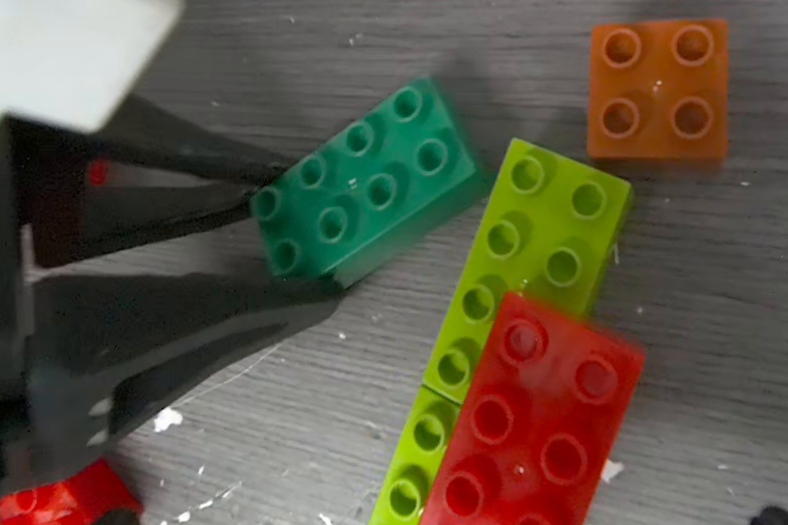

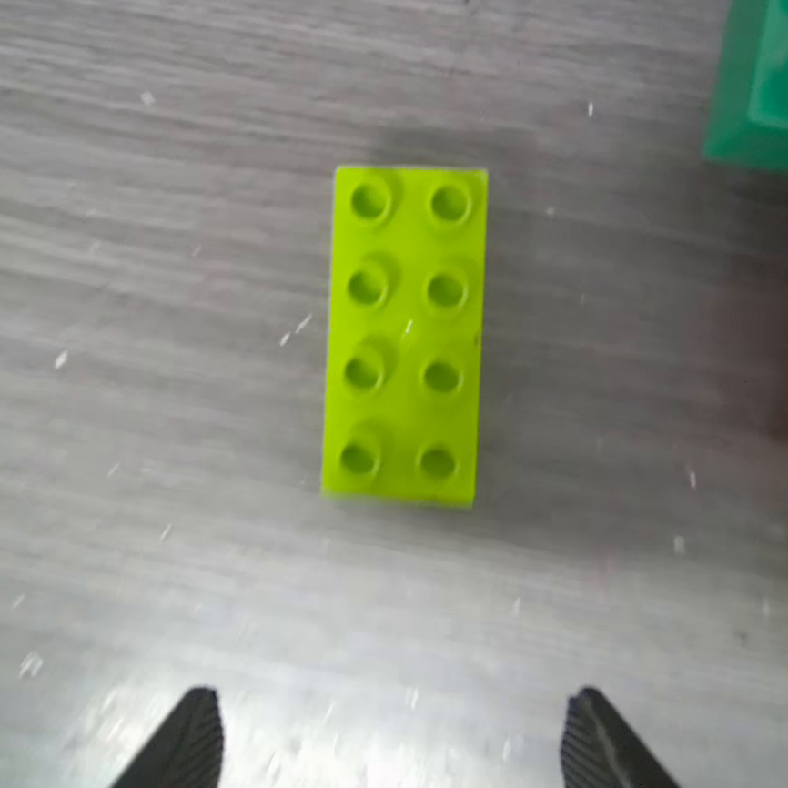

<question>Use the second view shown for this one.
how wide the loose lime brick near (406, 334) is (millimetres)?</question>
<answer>32</answer>
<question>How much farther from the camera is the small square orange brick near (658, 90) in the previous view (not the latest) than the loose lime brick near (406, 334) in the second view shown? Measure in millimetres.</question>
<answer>30</answer>
